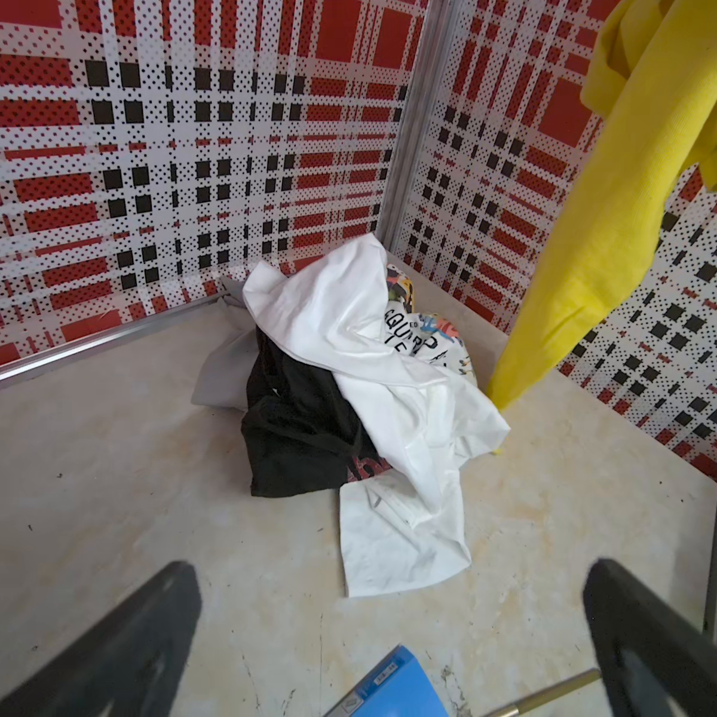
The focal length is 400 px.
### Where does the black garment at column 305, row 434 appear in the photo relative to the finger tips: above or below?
above

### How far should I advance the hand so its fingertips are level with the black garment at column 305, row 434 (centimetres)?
23.3

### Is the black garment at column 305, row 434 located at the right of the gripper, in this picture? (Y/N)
N

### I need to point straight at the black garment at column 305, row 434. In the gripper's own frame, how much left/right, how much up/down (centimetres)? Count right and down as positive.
[-7.2, 13.5]

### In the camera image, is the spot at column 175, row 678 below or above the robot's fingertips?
below

